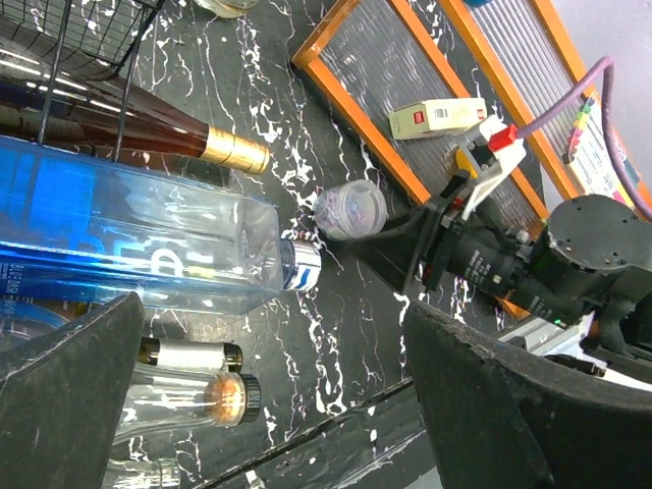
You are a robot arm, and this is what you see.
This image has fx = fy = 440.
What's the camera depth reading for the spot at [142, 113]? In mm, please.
314 mm.
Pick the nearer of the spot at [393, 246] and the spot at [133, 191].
The spot at [133, 191].
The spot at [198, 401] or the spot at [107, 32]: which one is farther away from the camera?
The spot at [107, 32].
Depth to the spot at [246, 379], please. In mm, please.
247 mm.
